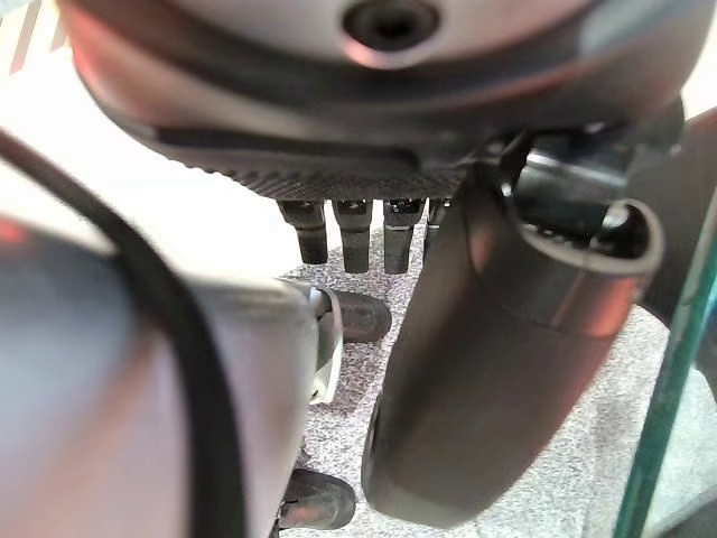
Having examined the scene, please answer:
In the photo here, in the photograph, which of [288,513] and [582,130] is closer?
[582,130]

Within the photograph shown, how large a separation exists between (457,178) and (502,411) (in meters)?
0.047

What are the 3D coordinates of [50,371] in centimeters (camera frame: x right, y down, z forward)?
(-6.2, 1.7, 6.5)

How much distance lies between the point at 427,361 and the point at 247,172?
0.055 metres

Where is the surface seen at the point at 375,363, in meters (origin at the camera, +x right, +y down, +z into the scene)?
(-0.001, 0.119, 0.513)

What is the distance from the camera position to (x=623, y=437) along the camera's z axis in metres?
0.544

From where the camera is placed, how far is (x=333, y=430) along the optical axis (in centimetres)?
51.1

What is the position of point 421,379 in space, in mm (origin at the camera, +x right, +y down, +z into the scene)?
(10, 20, 73)

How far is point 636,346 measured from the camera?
545 millimetres

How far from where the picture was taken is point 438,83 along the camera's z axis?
0.049 m

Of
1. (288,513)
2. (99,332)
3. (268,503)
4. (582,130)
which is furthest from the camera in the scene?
(288,513)

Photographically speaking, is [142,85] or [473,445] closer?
[142,85]

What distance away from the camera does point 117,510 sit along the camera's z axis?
0.069 m

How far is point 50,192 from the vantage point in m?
0.102

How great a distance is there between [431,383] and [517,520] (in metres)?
0.609

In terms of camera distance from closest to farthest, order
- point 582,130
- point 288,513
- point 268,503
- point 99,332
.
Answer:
point 582,130 < point 99,332 < point 268,503 < point 288,513

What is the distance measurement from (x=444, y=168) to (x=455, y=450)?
0.199 ft

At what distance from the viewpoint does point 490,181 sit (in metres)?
0.057

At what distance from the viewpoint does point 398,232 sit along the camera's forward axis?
0.152m

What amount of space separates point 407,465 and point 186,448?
0.180ft

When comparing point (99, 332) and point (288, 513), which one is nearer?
point (99, 332)

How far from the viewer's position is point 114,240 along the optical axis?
92 mm

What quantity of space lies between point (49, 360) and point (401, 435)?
7.5 centimetres
